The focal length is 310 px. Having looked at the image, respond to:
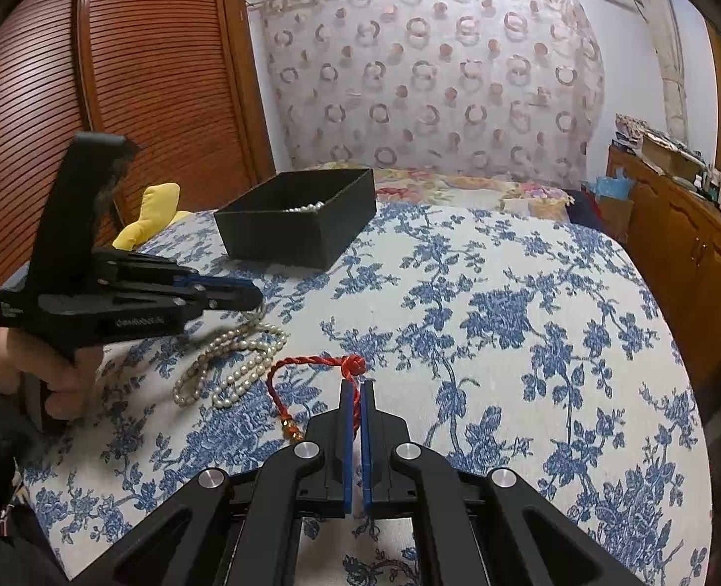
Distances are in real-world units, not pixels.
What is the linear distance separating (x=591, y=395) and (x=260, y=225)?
29.1 cm

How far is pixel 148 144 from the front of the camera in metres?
0.767

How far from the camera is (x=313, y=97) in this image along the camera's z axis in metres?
1.883

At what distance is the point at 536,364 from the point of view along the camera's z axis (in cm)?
16.4

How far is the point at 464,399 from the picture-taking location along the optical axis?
0.505 feet

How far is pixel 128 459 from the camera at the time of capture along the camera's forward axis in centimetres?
13.3

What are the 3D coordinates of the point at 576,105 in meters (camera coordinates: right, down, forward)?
(1.360, -1.225, 1.293)

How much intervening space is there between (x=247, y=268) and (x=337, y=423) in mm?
237

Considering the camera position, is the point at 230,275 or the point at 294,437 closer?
the point at 294,437

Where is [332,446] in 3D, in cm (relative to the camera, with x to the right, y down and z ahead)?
(-0.9, 4.6, 8.3)

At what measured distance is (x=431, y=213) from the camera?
34.2 centimetres

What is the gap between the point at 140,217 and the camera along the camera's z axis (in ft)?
1.942

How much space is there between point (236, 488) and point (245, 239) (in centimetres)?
25.7

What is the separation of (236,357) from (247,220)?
0.444 ft

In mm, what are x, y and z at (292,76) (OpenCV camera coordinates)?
(-490, -1616, 1801)

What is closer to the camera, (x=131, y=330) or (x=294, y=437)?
(x=131, y=330)

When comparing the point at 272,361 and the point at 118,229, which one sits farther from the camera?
the point at 118,229

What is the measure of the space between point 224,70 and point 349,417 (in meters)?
1.499

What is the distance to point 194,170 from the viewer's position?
3.291ft

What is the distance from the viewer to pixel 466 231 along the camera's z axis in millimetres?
304

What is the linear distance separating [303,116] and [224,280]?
2.265 metres

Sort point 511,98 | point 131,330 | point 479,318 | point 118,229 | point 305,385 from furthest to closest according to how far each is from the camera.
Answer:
1. point 511,98
2. point 118,229
3. point 479,318
4. point 305,385
5. point 131,330

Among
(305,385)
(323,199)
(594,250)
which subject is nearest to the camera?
(305,385)
